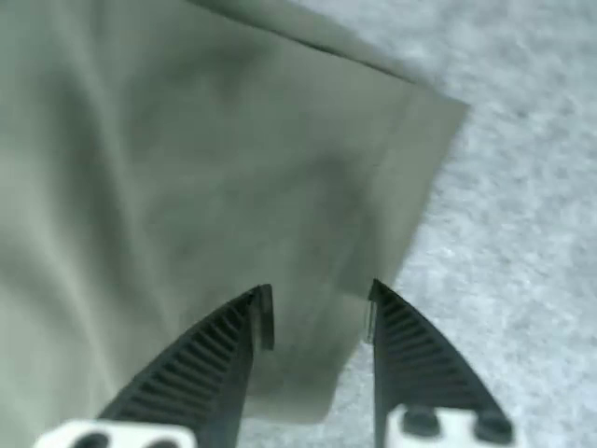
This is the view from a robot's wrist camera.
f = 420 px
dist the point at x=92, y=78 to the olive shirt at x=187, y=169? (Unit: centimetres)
~3.9 cm.
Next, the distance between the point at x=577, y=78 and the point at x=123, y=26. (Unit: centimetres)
~13.6 cm.
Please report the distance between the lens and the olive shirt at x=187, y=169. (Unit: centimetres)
~13.6 cm.
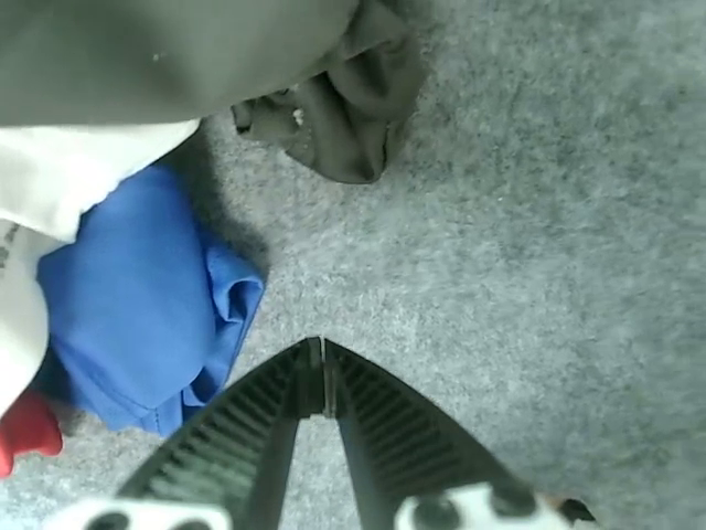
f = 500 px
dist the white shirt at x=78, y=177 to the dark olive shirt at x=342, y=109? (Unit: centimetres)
~7.5 cm.
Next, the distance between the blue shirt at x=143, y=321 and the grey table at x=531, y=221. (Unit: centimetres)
~13.4 cm.
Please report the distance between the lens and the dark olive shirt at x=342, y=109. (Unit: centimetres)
~15.1 cm.
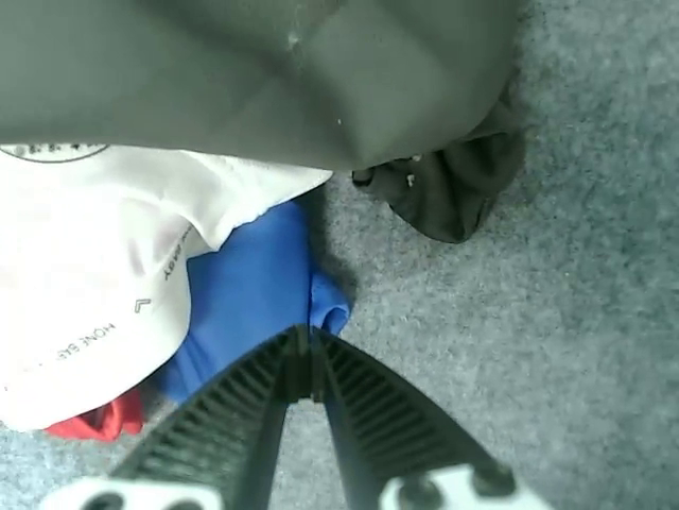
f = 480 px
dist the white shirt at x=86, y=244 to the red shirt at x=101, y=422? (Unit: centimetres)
~7.9 cm.
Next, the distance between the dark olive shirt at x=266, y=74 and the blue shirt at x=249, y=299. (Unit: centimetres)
~8.1 cm.
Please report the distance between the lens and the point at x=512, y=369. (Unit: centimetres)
~20.2 cm.
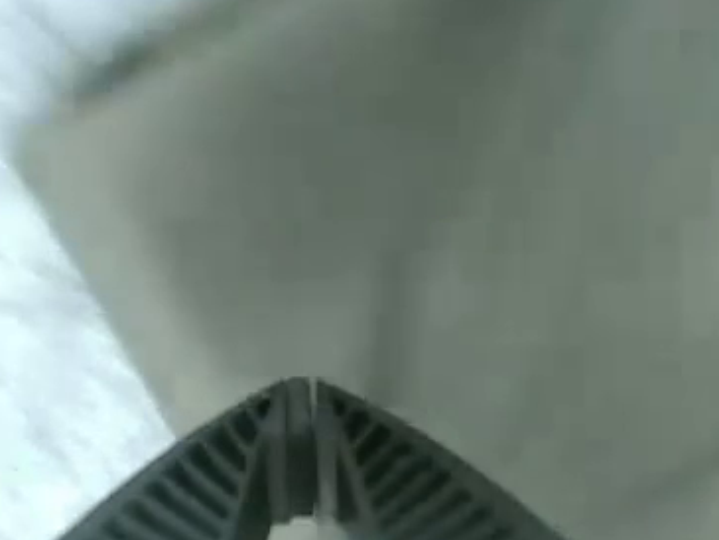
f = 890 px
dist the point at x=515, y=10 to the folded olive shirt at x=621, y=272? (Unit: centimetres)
~5.0 cm.
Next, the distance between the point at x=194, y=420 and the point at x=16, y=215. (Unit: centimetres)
~5.0 cm.
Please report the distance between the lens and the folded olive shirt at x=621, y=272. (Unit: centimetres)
~15.9 cm.
